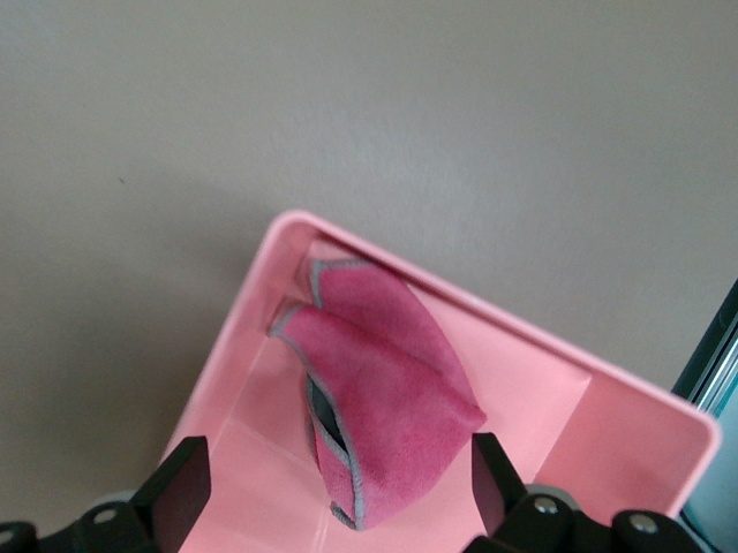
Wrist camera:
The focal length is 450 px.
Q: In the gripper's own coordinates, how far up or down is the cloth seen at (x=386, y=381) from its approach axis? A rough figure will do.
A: Move 2 cm down.
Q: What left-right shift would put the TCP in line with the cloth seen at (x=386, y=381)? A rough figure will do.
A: I'd say 2 cm right.
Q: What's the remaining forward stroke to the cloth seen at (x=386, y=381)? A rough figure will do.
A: That'd be 12 cm.
